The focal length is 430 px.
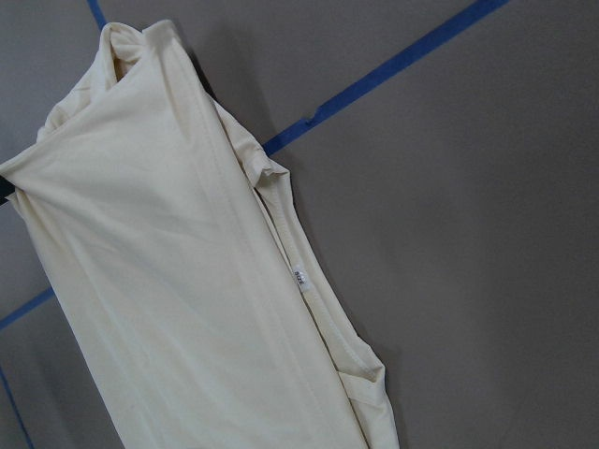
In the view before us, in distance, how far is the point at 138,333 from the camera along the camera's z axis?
1.262 feet

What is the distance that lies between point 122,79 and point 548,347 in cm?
35.4

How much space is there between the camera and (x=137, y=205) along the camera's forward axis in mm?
357

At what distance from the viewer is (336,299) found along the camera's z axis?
0.303m

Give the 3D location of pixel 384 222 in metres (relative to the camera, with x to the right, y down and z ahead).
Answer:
(0.054, -0.001, 0.279)

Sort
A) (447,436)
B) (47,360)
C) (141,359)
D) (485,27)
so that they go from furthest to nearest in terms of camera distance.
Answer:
(47,360) > (141,359) > (447,436) > (485,27)

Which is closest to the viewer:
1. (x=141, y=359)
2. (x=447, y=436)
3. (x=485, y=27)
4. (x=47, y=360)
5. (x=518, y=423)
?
(x=485, y=27)

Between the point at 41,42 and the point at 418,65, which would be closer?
the point at 418,65

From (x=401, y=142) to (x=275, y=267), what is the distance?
0.399 ft

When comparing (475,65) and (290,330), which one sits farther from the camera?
(290,330)

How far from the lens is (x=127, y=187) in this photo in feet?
1.157

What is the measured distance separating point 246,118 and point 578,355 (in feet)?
0.843

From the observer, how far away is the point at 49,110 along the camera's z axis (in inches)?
16.49

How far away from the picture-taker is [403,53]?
0.256m

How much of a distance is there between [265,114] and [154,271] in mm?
167

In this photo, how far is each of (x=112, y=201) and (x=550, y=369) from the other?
0.341m

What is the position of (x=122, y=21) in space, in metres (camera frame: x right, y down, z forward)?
(-0.148, -0.168, 0.359)

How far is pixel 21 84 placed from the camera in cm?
43.3

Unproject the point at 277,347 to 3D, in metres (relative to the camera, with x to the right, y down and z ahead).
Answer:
(-0.017, 0.092, 0.319)

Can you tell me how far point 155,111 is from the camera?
0.326 m

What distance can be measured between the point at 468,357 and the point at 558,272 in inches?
2.92

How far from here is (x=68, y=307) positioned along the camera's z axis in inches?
16.19

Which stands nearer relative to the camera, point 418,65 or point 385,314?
point 418,65
